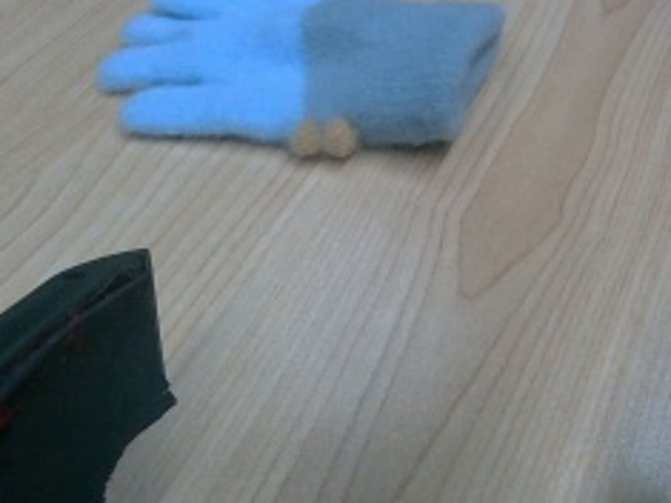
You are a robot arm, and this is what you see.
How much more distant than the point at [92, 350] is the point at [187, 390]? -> About 5.5 centimeters
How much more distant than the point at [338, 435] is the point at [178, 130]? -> About 6.6 centimeters
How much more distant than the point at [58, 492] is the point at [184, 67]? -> About 12.6 centimeters
